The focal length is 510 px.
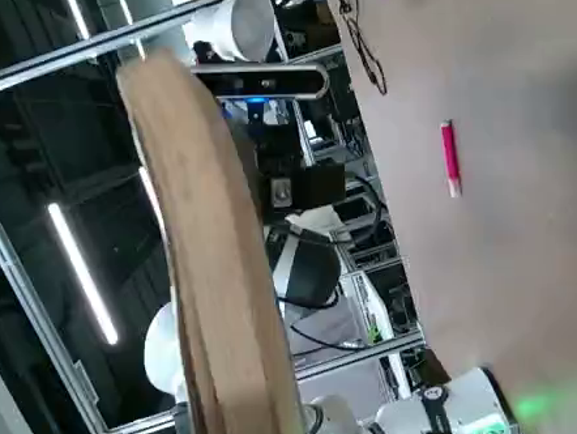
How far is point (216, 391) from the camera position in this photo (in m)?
0.133

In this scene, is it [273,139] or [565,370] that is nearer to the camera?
[273,139]

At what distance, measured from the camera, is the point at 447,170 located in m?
0.879

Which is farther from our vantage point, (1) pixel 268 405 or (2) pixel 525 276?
(2) pixel 525 276

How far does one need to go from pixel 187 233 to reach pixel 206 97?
0.123ft

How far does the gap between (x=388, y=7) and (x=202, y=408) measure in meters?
0.931

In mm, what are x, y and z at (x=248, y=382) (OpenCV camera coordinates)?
(-11, 45, 134)

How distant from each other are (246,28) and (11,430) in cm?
287.4

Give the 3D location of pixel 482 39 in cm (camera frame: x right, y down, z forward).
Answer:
(23.1, -21.0, 60.7)

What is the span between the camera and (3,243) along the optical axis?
1.526 meters

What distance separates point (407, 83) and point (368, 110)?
433 millimetres

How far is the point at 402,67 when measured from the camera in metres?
0.958

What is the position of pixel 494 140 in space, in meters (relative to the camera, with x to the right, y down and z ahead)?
(0.266, -0.098, 0.651)

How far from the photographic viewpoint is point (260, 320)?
13.9cm

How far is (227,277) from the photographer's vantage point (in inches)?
5.28

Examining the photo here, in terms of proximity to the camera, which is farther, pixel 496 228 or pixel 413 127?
pixel 413 127

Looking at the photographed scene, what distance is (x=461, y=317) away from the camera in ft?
3.496

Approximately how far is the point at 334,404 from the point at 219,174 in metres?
0.990

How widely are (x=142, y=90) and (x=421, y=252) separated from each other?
1.216 m

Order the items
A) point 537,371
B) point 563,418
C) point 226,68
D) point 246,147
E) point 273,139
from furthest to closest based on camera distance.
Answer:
point 537,371 → point 563,418 → point 226,68 → point 273,139 → point 246,147

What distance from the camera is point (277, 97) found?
443 mm

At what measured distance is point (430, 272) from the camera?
1244mm

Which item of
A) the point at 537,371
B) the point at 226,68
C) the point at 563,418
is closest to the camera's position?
the point at 226,68
